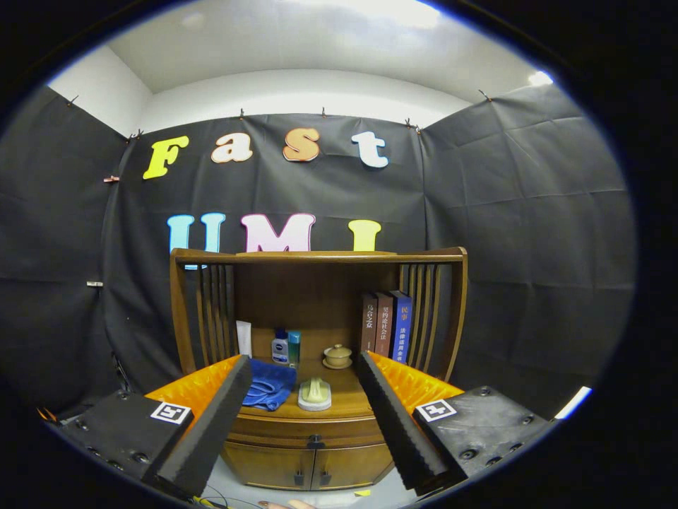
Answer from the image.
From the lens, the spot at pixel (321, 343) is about 27.1 inches away.
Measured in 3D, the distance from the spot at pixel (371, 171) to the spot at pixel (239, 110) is 38.0 inches.
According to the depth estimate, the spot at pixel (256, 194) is 41.1 inches from the camera.
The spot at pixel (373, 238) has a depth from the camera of 44.3 inches.
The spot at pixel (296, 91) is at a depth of 47.6 inches.
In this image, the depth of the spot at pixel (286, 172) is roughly 42.7 inches.
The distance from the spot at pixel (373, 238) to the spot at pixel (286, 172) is 22.8 inches.
